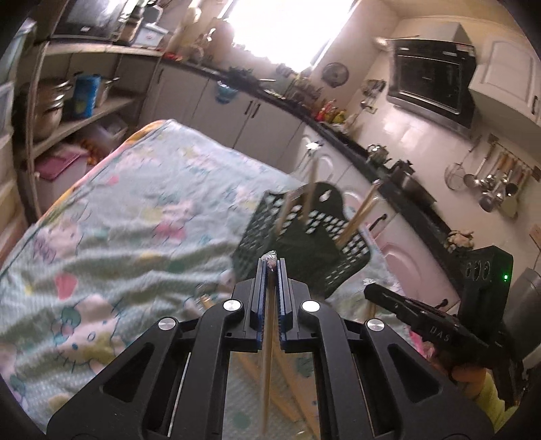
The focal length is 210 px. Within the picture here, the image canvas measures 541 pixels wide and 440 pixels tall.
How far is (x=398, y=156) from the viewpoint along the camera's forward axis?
49.78 inches

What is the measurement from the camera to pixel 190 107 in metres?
1.360

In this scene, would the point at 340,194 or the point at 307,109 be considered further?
the point at 307,109

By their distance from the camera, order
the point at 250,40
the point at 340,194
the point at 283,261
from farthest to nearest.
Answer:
the point at 250,40
the point at 340,194
the point at 283,261

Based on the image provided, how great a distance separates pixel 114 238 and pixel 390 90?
1.967 m

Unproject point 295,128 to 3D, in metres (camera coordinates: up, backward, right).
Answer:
(0.713, -1.601, 0.204)

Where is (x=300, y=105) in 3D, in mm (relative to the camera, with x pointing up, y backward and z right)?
(1028, -1734, 279)

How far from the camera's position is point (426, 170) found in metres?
1.024

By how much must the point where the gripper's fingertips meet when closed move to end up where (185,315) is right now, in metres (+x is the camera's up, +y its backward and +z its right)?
(-0.077, -0.071, -0.094)

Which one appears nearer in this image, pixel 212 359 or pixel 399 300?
pixel 212 359

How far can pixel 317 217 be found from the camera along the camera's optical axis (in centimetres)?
30.6

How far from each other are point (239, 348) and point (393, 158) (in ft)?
5.304

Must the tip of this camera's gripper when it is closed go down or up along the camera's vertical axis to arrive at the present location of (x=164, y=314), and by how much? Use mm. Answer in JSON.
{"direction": "down", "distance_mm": 73}

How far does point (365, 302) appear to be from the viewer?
0.364m

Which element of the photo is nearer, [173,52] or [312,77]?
[173,52]

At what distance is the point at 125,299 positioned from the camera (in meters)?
0.171

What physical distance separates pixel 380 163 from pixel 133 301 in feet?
4.322

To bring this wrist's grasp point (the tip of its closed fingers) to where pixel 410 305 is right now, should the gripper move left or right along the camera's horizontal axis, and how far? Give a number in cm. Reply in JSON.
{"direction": "right", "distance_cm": 12.7}

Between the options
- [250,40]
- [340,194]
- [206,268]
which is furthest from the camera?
[250,40]

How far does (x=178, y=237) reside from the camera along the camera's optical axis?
28.3 cm

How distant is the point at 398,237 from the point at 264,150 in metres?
1.330

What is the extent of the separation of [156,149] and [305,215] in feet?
1.249

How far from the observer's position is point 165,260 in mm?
236

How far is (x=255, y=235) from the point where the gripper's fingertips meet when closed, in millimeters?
124

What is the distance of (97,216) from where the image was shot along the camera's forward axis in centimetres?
22.1

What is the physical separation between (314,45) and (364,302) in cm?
238.2

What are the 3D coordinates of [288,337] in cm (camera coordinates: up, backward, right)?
(-4.4, -6.6, 0.7)
